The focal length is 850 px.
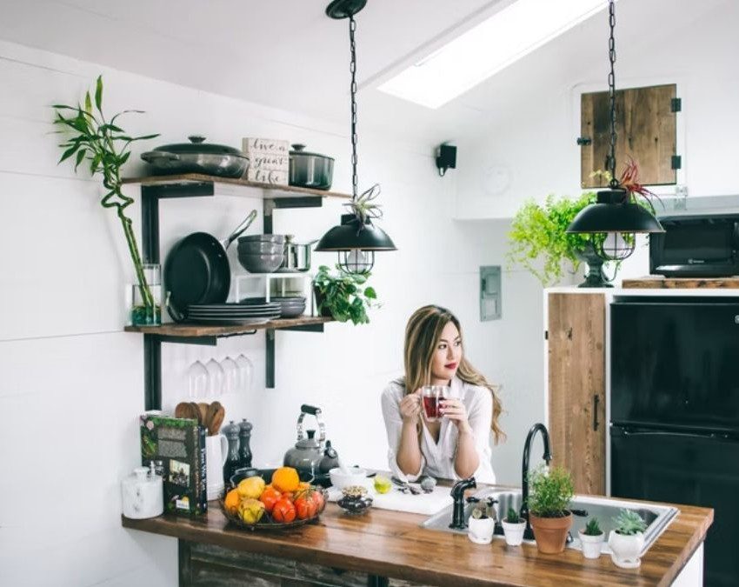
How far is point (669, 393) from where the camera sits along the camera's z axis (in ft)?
13.3

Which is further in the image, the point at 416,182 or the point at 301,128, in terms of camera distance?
the point at 416,182

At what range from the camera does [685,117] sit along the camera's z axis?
439 cm

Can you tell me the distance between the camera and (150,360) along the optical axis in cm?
305

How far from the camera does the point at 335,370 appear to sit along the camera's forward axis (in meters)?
4.16

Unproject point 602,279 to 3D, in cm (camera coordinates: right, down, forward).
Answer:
(120, -7, 437)

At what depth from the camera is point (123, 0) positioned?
2.60m

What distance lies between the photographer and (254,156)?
3.15 m

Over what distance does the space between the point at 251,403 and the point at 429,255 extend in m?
1.71

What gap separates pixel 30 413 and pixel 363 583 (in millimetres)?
1155

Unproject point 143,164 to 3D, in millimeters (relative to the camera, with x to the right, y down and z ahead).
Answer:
(-804, -459, 3027)

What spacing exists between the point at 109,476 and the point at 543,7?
289cm

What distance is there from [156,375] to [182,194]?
2.16 feet

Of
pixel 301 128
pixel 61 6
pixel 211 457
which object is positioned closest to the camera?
pixel 61 6

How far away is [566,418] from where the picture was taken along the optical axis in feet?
14.3

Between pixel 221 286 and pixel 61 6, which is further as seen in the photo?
pixel 221 286

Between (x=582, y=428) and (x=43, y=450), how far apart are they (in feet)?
8.85

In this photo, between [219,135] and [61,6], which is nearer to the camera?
[61,6]

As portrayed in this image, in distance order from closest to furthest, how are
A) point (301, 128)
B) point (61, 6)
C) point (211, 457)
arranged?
point (61, 6)
point (211, 457)
point (301, 128)

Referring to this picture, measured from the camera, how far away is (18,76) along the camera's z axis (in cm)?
258

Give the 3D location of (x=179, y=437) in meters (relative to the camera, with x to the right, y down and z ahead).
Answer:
(-0.65, 0.50, 2.93)

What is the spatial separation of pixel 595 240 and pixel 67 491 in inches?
106

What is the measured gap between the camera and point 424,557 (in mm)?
2486
